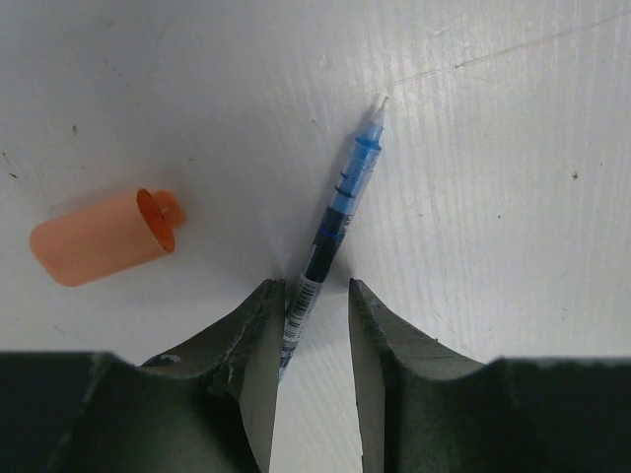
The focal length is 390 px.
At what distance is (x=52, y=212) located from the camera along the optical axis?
13.1 centimetres

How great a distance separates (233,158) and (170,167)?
2.1 cm

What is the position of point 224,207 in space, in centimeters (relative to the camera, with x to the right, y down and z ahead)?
(-3.2, -1.1, 13.4)

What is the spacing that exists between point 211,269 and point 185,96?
0.202ft

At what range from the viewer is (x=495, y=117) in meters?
0.126

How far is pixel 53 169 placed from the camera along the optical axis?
0.124 m

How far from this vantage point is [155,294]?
0.149 m

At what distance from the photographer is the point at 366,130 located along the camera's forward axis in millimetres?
125

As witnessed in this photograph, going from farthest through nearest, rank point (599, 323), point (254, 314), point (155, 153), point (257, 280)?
point (599, 323) → point (257, 280) → point (155, 153) → point (254, 314)

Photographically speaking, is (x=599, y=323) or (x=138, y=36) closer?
(x=138, y=36)

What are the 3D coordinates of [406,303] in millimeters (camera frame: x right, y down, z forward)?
(37, 26, 158)

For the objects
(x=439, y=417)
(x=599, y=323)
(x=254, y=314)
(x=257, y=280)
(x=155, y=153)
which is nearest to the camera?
(x=439, y=417)

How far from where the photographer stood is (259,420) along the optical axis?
83 millimetres

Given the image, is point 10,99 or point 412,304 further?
point 412,304

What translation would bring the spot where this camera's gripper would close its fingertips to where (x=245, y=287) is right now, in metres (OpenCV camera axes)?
(-0.027, 0.000, 0.000)

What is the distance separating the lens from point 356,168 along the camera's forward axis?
0.125 metres

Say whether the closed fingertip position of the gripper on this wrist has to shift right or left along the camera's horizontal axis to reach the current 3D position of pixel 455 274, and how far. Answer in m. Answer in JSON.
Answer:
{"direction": "right", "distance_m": 0.056}

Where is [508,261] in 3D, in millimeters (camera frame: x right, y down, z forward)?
(76, 8, 152)

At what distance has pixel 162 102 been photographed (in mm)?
117

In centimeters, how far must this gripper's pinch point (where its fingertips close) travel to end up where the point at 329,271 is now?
0.9

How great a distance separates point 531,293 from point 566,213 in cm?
3.6

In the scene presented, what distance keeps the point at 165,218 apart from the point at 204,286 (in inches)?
1.27

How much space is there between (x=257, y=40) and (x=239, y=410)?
99 millimetres

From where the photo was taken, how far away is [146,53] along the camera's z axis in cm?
11.1

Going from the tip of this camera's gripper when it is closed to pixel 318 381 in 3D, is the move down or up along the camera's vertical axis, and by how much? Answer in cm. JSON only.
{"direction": "down", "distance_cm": 4.7}

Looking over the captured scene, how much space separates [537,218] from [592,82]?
4.8cm

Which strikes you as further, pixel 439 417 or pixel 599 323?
pixel 599 323
